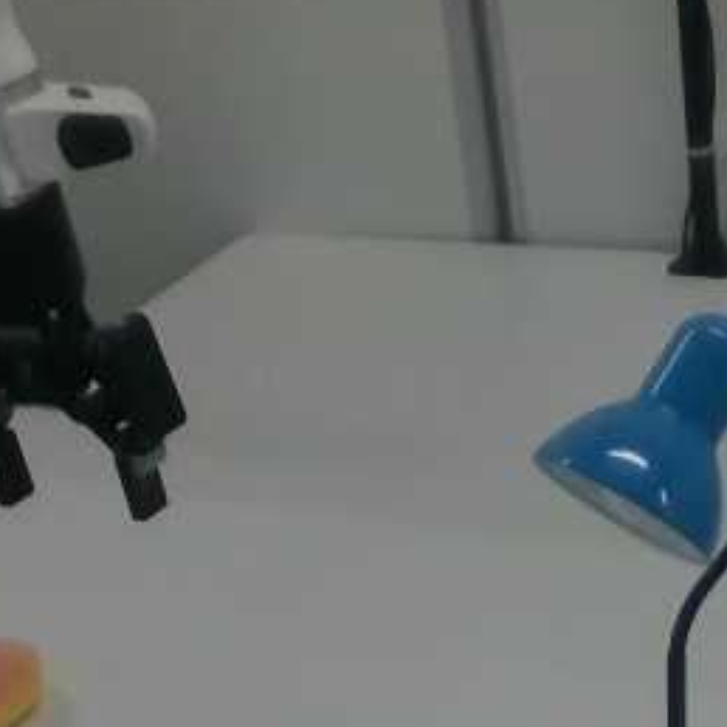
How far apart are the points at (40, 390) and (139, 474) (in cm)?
6.2
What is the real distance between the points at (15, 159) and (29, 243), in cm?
4.1
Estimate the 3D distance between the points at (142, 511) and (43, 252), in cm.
13.6
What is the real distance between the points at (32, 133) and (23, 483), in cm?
21.0
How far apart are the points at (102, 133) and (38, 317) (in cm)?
9.4
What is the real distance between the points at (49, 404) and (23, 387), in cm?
1.6
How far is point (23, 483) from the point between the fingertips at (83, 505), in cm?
4.4
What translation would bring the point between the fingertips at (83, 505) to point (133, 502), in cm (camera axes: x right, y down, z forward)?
3.4, 0.1, -3.6
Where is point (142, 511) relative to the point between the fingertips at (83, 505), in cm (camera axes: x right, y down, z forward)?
3.8, 0.5, -3.3
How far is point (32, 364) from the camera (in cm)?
82.5
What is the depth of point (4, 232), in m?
0.785
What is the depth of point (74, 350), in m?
0.820
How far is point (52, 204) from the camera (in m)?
0.802
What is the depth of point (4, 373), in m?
0.849
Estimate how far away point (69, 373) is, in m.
0.829
